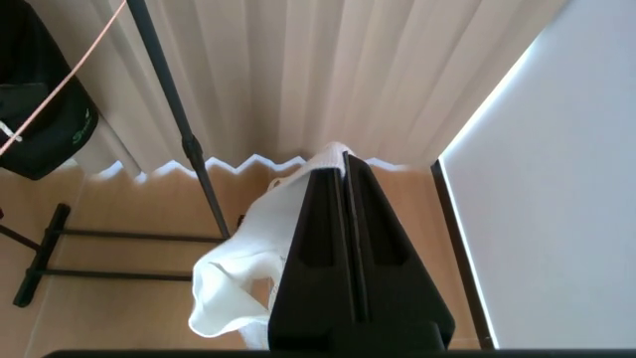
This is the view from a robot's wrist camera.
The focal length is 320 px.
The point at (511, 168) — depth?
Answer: Approximately 43.7 in
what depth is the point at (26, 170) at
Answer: Approximately 30.1 in
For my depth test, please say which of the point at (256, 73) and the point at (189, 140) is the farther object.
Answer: The point at (256, 73)
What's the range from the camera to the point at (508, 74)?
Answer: Approximately 44.8 in
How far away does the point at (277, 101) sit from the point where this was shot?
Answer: Approximately 47.5 in
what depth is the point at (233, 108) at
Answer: Approximately 48.0 in
